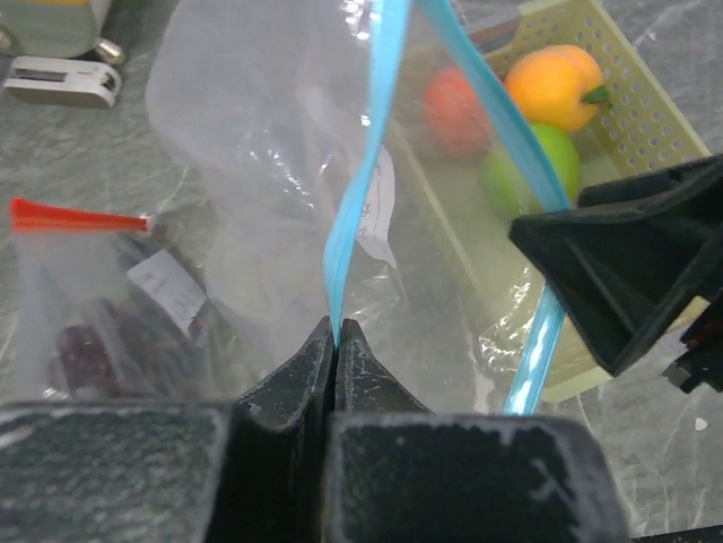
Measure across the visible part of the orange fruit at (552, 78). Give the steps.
Actual size ≈ 7.5 cm
Edges: (534, 52), (584, 124)
Size in pixels = √((584 - 534)² + (124 - 52)²) = 88 px
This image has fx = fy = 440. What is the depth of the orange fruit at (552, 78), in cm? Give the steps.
Depth = focal length · actual size / size in pixels = 440 · 7.5 / 88 = 37.5 cm
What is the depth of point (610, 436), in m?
0.355
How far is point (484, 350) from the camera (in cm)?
37.7
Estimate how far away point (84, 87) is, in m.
0.430
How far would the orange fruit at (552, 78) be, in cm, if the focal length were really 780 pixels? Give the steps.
Depth = focal length · actual size / size in pixels = 780 · 7.5 / 88 = 66.5 cm
